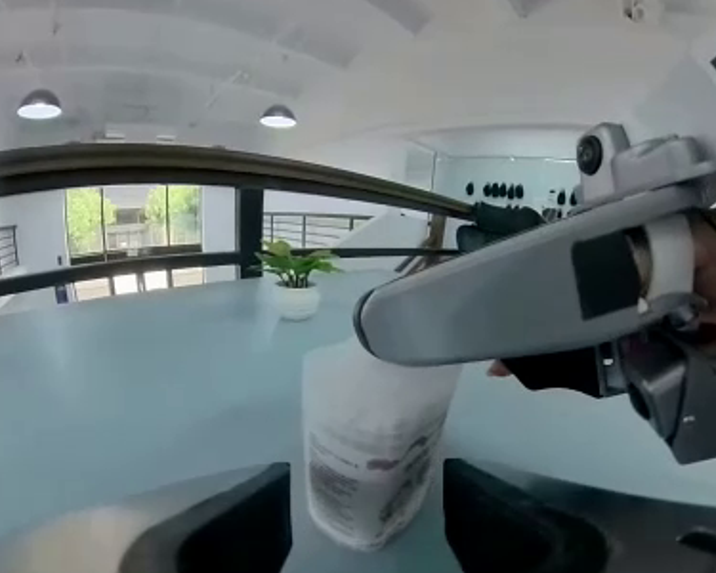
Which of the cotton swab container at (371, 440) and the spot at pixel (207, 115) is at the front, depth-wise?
The cotton swab container at (371, 440).
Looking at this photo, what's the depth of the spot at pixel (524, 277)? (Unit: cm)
6.3 cm.
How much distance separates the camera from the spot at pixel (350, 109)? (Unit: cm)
438.1 cm.
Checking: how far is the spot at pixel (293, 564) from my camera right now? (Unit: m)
0.082 m.
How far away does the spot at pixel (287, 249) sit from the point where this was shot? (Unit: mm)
351 mm.
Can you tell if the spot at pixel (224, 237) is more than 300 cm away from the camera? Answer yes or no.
Yes.
